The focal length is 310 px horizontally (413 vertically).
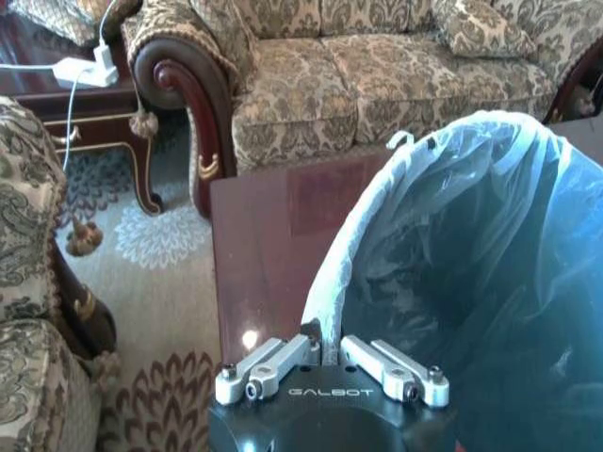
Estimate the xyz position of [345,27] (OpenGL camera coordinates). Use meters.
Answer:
(0.210, 0.822, -1.654)

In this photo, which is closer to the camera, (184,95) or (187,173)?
(184,95)

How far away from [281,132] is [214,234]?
587mm

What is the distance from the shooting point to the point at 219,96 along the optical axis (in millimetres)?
1157

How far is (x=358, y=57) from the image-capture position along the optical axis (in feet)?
4.816

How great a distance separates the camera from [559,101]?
155.6 centimetres

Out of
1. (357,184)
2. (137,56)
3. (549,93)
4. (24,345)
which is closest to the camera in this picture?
(24,345)

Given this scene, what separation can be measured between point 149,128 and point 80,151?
312 mm

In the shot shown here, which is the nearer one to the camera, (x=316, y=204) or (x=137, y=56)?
(x=316, y=204)

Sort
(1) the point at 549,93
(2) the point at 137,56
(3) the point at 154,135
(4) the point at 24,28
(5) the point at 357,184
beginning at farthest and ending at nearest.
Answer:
(1) the point at 549,93
(4) the point at 24,28
(3) the point at 154,135
(2) the point at 137,56
(5) the point at 357,184

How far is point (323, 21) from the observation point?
1620mm

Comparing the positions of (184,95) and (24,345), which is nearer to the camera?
(24,345)

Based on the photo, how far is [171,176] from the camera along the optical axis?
5.112ft

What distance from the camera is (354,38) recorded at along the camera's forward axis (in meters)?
1.621

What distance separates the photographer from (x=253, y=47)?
135.8 cm

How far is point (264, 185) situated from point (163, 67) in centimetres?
52.7

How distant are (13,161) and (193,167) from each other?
2.227 feet

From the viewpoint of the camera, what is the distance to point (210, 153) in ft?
4.046

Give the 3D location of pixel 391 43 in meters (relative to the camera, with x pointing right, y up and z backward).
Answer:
(0.443, 0.727, -1.589)

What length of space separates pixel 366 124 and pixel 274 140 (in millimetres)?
400

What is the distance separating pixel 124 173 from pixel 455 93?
5.333 ft

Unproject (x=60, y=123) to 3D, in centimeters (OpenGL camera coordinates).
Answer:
(-91.4, 29.5, -112.4)

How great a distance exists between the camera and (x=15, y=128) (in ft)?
2.153
